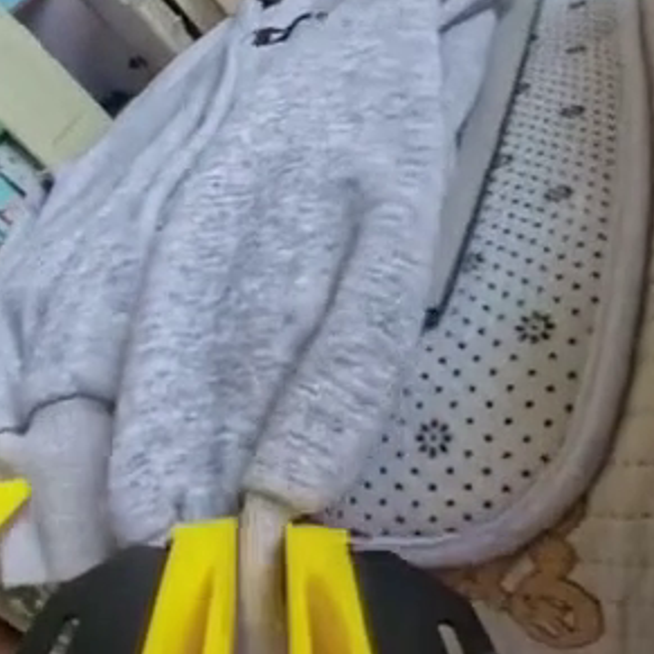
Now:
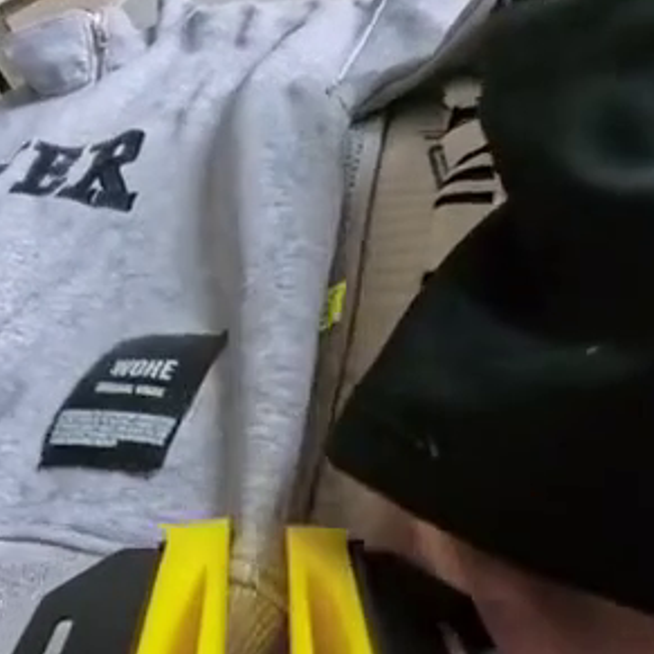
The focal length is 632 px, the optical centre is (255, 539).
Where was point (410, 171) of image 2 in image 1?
out of view
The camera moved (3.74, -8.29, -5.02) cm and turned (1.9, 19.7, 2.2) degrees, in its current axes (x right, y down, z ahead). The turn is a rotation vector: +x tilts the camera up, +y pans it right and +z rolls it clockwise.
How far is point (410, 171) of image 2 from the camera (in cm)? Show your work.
Same point in image 1: out of view, so can't triangulate
Depth by eye ≈ 39.9 cm
